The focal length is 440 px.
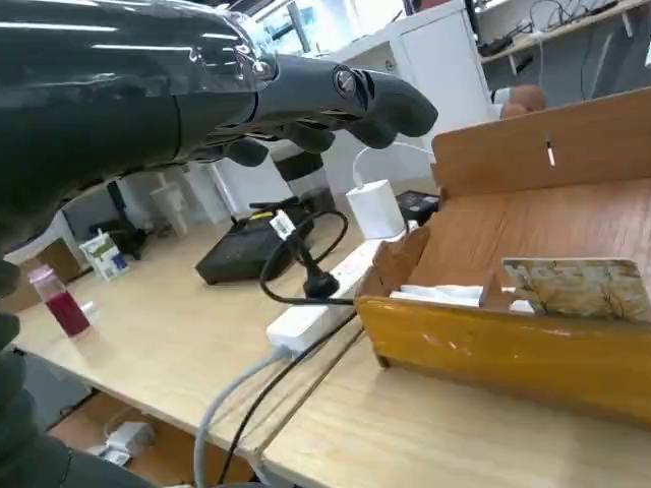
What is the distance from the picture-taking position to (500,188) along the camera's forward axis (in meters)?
0.364

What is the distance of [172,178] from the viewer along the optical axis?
1.157 meters

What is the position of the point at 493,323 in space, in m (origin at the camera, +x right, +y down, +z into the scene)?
(0.096, 0.046, 0.251)

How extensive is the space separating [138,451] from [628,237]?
1.997 feet

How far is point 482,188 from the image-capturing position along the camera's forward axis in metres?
0.375

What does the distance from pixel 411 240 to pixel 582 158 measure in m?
0.139

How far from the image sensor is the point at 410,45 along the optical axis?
513 millimetres

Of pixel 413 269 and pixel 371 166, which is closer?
pixel 413 269

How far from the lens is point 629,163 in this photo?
29.7cm

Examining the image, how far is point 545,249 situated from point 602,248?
0.114 ft

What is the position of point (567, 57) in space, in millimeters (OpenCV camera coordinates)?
(1211, -937, 2187)

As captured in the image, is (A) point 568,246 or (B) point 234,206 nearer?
(A) point 568,246

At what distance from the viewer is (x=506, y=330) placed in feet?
0.811

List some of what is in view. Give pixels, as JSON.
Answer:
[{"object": "card", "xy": [584, 288]}]

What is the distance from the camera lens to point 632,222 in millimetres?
280

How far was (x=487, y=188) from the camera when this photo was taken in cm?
37.2

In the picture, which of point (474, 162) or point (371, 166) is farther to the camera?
point (371, 166)

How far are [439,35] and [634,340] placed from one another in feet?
1.565
